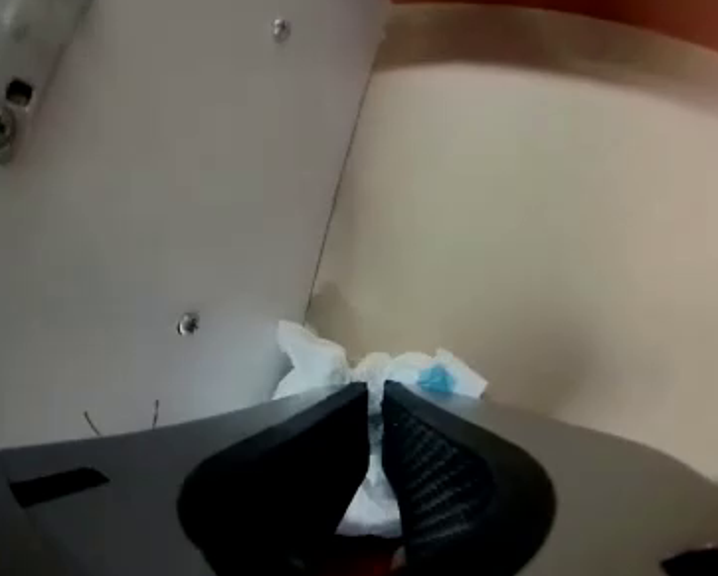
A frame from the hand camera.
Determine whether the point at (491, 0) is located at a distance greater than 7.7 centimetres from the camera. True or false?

True

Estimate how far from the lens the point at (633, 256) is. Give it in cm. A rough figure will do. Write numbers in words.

Nine centimetres

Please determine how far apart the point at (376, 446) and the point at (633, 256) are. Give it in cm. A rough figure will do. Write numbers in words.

Thirteen centimetres

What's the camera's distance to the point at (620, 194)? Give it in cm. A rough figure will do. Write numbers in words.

Nine centimetres

